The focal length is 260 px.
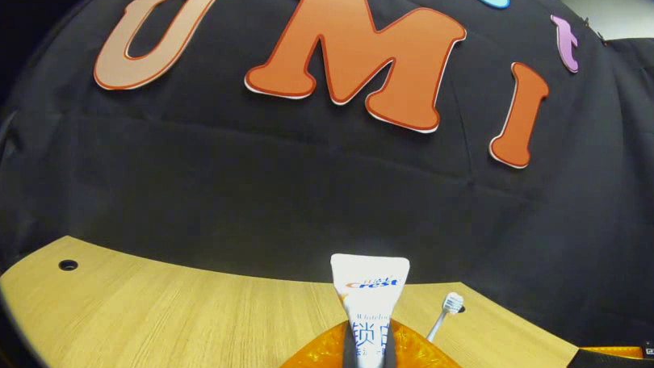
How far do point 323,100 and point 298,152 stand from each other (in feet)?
0.372

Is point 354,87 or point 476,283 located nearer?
point 354,87

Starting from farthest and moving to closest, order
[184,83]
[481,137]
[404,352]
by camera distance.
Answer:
[481,137] > [184,83] > [404,352]

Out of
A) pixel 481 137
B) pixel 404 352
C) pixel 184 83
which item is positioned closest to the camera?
pixel 404 352

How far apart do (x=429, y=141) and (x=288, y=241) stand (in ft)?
1.187

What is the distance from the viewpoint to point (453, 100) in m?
0.475

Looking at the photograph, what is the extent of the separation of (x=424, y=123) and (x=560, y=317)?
0.719 m

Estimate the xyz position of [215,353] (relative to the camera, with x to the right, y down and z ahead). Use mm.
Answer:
(-168, 251, 257)

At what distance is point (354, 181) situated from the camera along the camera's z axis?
484 mm

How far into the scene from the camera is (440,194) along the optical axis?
0.522 m

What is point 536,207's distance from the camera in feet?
1.884

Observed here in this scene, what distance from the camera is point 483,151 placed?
51.3 cm

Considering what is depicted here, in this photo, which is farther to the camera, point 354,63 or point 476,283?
point 476,283

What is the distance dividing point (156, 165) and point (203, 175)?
10.3cm

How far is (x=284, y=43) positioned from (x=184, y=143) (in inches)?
10.30

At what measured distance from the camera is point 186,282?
42.0cm

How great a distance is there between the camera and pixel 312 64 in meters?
0.418

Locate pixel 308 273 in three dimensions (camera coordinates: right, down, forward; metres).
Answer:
(-0.043, 0.214, 0.516)

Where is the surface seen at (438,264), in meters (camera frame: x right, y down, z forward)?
(0.271, 0.224, 0.564)

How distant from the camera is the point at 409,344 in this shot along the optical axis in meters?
0.090

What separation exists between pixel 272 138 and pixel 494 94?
1.657 ft

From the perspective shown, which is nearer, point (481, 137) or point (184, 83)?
point (184, 83)

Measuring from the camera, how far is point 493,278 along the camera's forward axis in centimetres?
60.1
